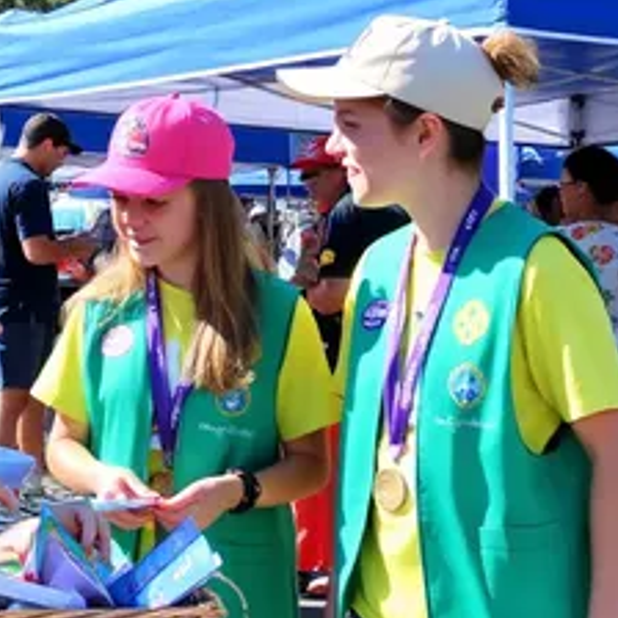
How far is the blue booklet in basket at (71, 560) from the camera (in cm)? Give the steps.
Opposite edges: (42, 512), (111, 607)
True size ≈ 11.9 cm
Apparent size = sqrt((111 - 42)^2 + (607 - 512)^2) = 117 px
Focal length ≈ 1530 px
Distance from the camera = focal length * true size / apparent size = 1530 * 11.9 / 117 = 155.6 cm
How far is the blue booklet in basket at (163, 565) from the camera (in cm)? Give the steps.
Opposite edges: (115, 607), (207, 540)
True size ≈ 11.5 cm
Apparent size = sqrt((207 - 115)^2 + (607 - 540)^2) = 114 px
Distance from the camera = focal length * true size / apparent size = 1530 * 11.5 / 114 = 154.3 cm
